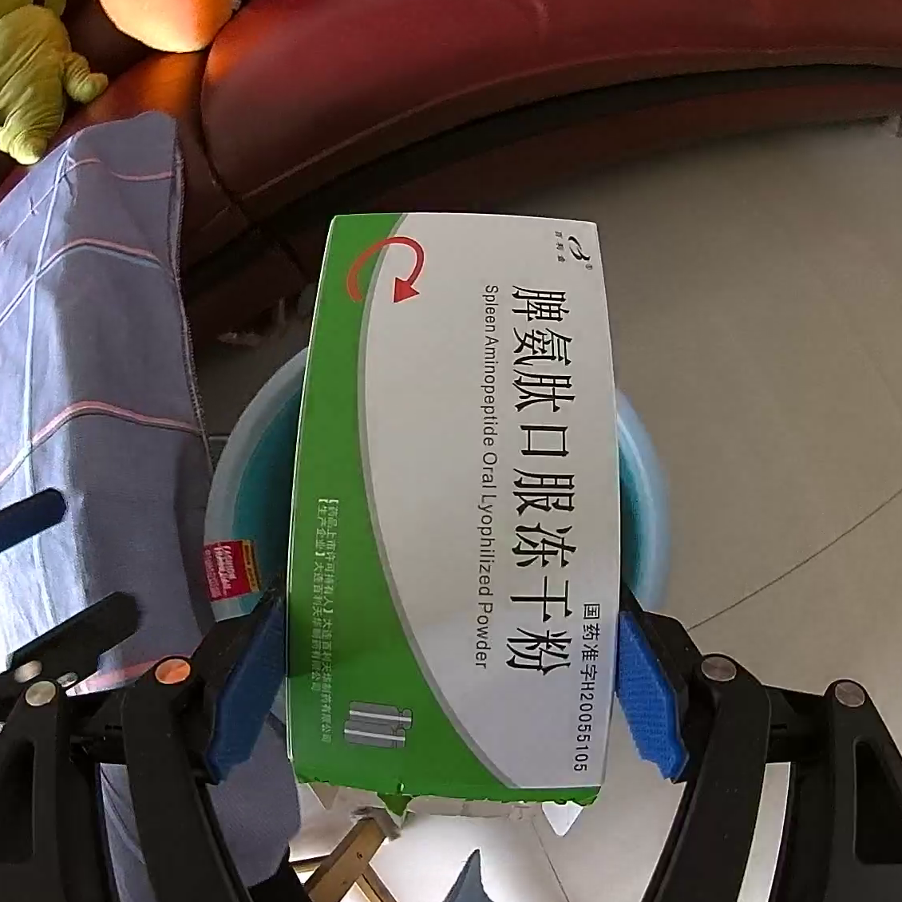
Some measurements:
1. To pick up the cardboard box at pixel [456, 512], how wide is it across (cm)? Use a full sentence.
The real width of the cardboard box at pixel [456, 512] is roughly 7.0cm.
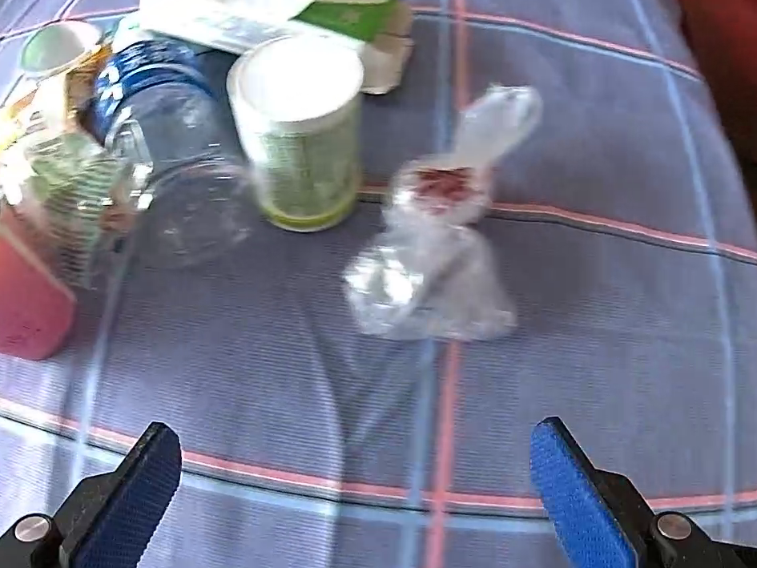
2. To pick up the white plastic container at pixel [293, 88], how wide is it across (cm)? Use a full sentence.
The real width of the white plastic container at pixel [293, 88] is roughly 4.8cm.
